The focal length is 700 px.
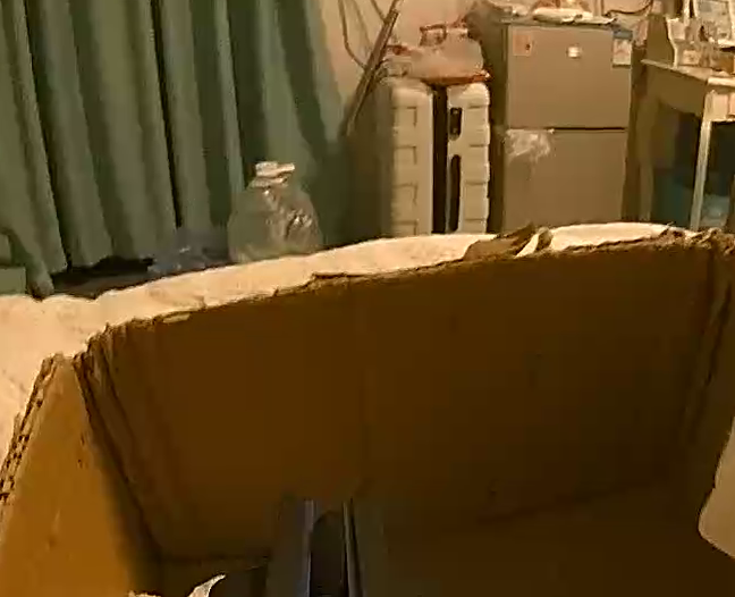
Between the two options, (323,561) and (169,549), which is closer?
(323,561)

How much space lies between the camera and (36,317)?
0.492 m

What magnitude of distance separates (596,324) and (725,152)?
6.403 feet

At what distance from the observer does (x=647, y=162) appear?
2161 mm

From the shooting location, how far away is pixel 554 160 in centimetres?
189.3

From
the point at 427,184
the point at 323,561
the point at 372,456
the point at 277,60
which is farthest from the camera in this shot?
the point at 277,60

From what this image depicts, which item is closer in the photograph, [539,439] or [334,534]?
[334,534]

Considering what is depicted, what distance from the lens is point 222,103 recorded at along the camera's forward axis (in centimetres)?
209.3

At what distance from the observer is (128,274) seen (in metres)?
2.145

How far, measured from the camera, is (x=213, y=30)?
6.543ft

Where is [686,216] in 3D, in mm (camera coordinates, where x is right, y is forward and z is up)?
(994, 2006, 265)

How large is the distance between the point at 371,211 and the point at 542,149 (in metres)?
0.542

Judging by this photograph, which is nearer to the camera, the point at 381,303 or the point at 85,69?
the point at 381,303

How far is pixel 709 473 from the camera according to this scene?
0.912ft

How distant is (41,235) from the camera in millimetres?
2077

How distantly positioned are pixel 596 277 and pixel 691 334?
55 mm

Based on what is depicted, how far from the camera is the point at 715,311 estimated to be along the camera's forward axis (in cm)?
25.6

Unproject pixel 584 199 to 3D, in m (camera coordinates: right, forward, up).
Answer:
(0.638, 1.971, 0.295)

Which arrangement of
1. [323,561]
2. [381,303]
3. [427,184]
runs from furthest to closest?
[427,184] > [381,303] > [323,561]

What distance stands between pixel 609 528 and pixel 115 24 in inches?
82.77

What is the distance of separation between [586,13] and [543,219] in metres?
0.665

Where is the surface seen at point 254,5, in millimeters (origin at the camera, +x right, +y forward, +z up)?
(-328, 1961, 889)

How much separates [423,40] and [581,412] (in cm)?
189.3
